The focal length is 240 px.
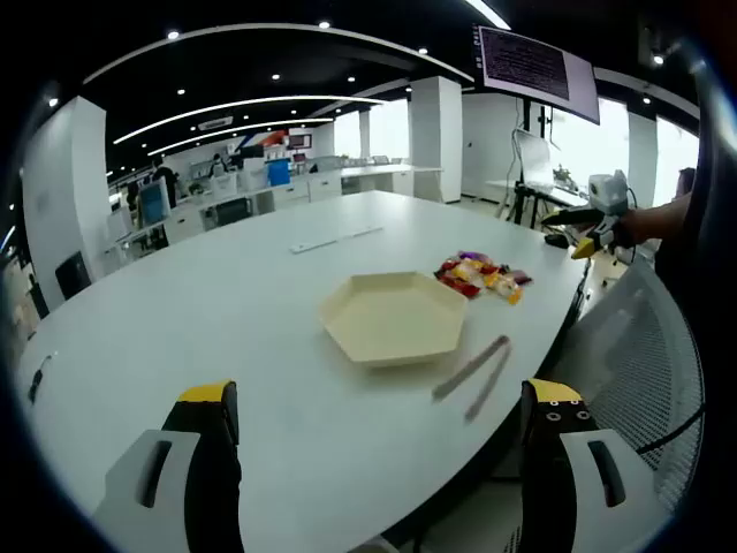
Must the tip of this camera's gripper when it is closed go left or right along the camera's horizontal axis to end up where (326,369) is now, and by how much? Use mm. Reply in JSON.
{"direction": "left", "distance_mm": 61}

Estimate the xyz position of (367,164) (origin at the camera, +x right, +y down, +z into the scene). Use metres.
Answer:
(-0.200, -2.304, 4.482)

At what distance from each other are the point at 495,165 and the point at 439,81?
2.00 meters

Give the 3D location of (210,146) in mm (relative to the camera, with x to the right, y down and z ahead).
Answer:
(-4708, -3722, 4856)

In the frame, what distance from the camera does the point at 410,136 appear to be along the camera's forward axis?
15.510 feet

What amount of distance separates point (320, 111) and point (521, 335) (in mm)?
7428

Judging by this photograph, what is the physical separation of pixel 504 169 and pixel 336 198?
4237 millimetres

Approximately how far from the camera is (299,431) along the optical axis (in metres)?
0.21

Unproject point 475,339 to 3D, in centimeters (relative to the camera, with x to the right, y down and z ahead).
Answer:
(13.8, 8.5, 32.0)

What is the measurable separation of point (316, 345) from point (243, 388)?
11.9 cm

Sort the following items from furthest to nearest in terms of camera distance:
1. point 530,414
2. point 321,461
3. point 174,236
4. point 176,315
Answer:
point 174,236, point 176,315, point 321,461, point 530,414

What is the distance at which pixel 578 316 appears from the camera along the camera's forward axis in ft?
1.26

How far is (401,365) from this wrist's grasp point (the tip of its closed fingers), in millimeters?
177

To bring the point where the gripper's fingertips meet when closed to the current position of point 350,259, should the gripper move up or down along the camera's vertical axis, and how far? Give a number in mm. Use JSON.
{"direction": "up", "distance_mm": 96}

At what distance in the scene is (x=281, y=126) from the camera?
564.8cm

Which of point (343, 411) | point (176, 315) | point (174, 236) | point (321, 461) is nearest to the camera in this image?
point (321, 461)

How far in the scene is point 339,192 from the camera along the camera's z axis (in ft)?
8.54

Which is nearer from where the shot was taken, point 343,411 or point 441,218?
point 343,411

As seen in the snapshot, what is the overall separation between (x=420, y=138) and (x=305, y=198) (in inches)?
116.69

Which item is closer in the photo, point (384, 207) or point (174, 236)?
point (384, 207)

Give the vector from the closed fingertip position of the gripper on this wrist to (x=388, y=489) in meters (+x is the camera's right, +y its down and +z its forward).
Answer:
(0.012, 0.132, 0.030)

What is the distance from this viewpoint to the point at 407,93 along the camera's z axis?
4391 millimetres

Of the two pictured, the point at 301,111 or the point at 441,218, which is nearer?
the point at 441,218

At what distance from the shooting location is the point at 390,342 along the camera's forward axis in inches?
12.47

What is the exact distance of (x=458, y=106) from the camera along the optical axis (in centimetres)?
366.2

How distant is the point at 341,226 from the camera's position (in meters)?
0.79

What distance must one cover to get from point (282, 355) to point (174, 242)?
226.4 centimetres
